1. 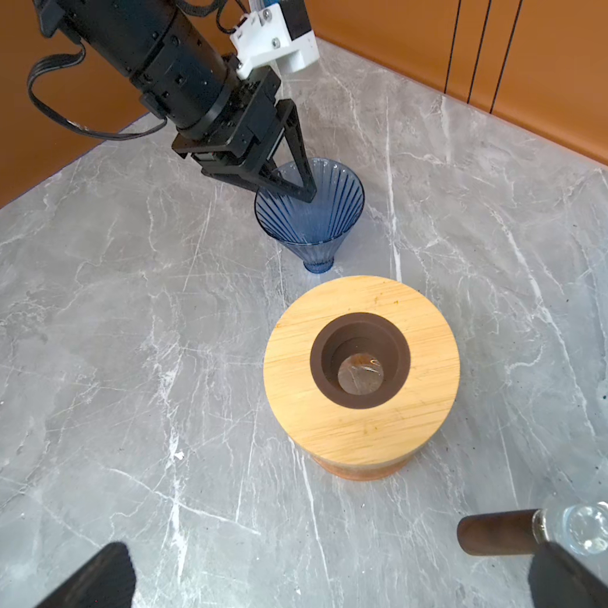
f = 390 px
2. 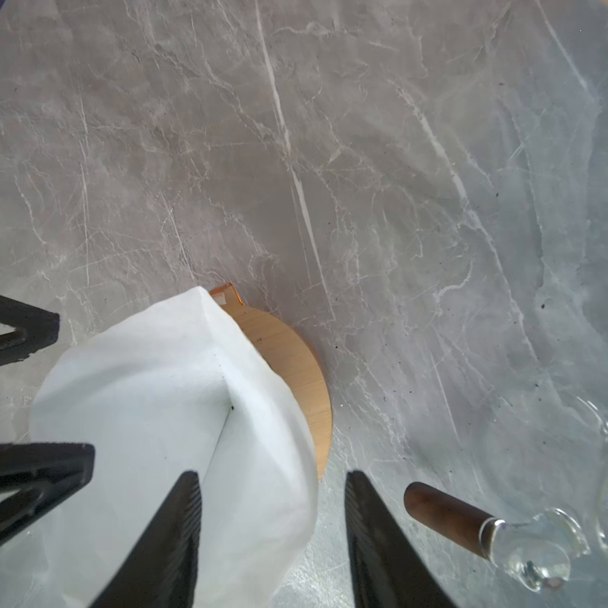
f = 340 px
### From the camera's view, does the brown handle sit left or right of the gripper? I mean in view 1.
right

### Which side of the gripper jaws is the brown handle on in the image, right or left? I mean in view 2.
right

